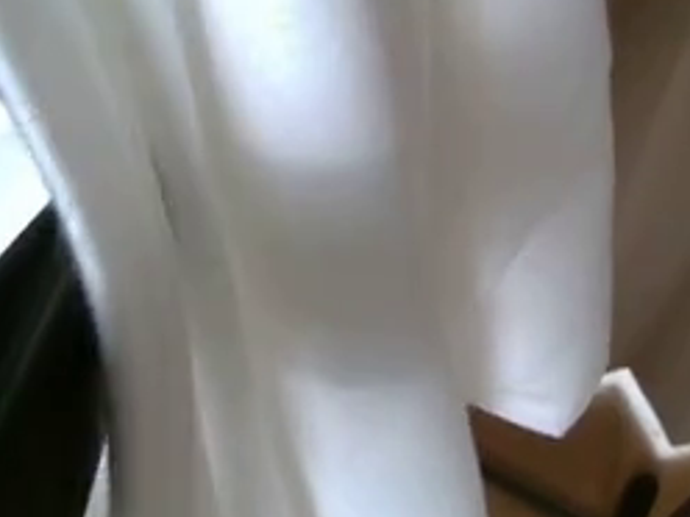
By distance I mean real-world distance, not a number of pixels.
Question: distance between the spot at pixel [677, 9] and the spot at pixel [666, 101]? Use a full sentence.
Answer: The spot at pixel [677, 9] and the spot at pixel [666, 101] are 0.10 m apart.

Question: Is the spot at pixel [644, 384] nearer the camera than the spot at pixel [669, 234] is? Return a boolean.
Answer: false

Question: Give me the range from the camera to the spot at pixel [677, 9]. Use a full sentence.
Answer: The spot at pixel [677, 9] has a depth from the camera of 0.75 m.

Question: How far is the spot at pixel [644, 485] to the spot at pixel [644, 384]? Use a full sentence.
Answer: The distance from the spot at pixel [644, 485] to the spot at pixel [644, 384] is 0.14 m.

